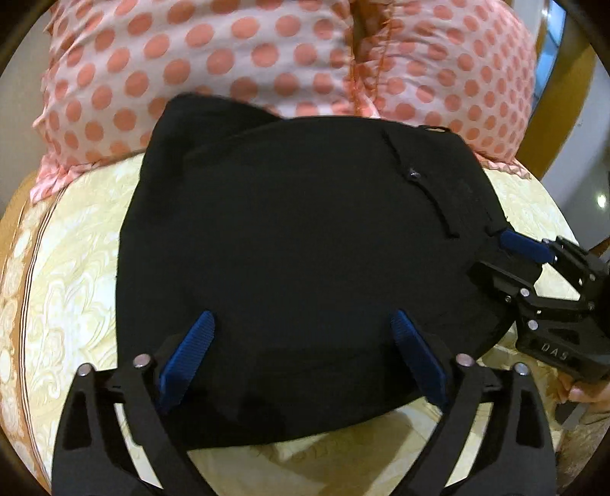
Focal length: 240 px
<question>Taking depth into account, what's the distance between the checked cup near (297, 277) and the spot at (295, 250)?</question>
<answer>Not found.</answer>
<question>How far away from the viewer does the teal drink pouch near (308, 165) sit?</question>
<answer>Teal drink pouch not visible.</answer>
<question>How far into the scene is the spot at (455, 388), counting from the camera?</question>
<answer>5.7 centimetres.</answer>
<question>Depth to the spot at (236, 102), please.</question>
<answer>17.9 centimetres.</answer>
